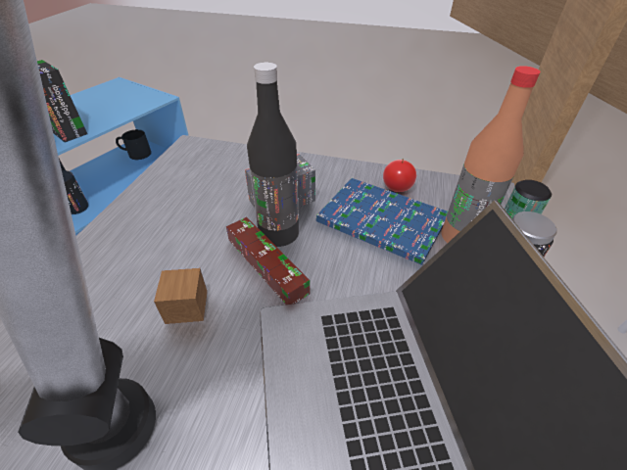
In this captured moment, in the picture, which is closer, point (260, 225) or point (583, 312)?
point (583, 312)

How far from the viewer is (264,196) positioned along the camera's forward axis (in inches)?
23.27

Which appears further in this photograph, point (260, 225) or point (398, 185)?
point (398, 185)

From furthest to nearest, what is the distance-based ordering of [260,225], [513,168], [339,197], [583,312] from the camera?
[339,197] → [260,225] → [513,168] → [583,312]

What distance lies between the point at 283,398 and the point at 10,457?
31.6cm

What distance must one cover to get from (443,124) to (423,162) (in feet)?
1.74

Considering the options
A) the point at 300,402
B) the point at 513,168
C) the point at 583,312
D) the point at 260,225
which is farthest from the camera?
the point at 260,225

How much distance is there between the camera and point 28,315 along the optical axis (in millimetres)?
247

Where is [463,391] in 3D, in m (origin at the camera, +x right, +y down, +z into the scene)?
(0.177, 0.184, 0.435)

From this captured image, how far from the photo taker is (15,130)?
174 mm

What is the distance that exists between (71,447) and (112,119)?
95.7 centimetres

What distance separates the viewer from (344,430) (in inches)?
17.01

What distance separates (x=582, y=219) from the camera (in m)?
1.85

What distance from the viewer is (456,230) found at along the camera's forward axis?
0.65 meters

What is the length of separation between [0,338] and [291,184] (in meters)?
0.48

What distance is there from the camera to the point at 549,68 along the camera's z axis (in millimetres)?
1753

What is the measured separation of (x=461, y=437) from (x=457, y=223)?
13.40 inches

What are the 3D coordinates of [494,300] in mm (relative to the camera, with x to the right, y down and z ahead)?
(214, 77, 436)

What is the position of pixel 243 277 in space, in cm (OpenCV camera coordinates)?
(-11.7, 7.1, 61.5)

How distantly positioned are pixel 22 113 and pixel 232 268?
0.47 metres

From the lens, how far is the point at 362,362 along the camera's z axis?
1.618ft

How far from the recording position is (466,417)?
42.2cm

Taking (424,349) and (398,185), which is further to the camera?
(398,185)
